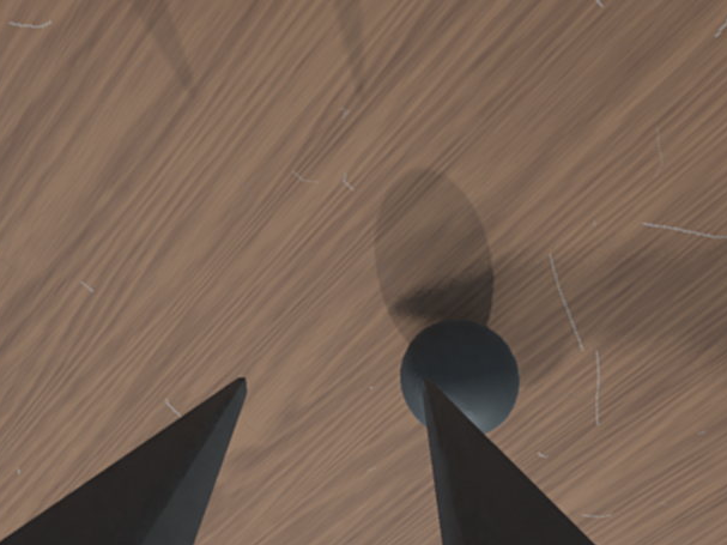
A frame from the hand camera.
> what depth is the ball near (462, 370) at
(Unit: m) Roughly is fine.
It's about 0.14 meters away.
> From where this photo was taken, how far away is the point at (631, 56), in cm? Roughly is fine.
Depth: 14 centimeters.
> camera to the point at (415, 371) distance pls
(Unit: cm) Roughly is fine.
Maybe 15 centimeters.
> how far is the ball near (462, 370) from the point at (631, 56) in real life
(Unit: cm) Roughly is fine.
About 11 centimeters apart.
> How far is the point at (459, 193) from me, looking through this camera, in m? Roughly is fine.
Maybe 0.16 meters.
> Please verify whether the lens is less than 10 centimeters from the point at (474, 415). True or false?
False
